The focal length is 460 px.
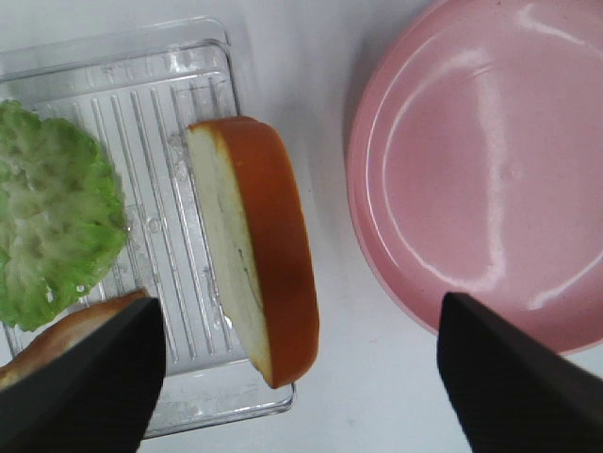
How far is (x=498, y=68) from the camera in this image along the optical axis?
26.7cm

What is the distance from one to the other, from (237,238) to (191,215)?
12.2 centimetres

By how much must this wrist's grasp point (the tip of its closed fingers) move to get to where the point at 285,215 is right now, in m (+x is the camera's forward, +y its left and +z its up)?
(0.022, 0.004, 0.029)

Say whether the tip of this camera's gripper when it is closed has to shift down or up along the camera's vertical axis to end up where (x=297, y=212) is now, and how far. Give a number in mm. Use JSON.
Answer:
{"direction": "up", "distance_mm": 30}

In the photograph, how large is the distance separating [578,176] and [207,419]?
268 millimetres

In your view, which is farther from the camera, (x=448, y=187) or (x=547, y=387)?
(x=448, y=187)

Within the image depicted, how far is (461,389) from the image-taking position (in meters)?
0.108

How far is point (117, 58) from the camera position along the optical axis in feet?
0.855

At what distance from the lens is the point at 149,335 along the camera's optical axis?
0.355 feet

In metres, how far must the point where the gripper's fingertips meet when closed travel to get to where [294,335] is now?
0.030

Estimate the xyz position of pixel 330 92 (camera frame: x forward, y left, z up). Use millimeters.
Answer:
(269, -18, 66)

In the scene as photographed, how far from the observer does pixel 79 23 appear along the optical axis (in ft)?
0.844

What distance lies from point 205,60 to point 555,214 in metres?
0.224

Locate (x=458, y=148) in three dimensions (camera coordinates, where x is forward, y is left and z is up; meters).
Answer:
(0.272, -0.092, 0.033)

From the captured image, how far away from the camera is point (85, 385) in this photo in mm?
79

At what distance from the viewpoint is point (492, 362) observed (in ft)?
0.305

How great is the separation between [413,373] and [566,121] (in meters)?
0.177

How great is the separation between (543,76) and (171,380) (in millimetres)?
283

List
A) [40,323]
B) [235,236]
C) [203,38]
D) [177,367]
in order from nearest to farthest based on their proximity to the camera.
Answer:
[235,236]
[40,323]
[203,38]
[177,367]

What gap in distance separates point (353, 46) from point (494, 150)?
0.102 meters

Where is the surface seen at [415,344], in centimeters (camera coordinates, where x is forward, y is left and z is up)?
(29.1, -7.2, -8.7)

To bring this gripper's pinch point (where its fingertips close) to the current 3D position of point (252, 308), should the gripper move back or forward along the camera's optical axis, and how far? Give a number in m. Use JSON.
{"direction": "forward", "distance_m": 0.039}

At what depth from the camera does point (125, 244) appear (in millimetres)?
273

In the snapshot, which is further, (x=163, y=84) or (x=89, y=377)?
(x=163, y=84)

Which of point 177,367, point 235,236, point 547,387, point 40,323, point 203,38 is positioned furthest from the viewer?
point 177,367

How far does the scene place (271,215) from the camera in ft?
0.461
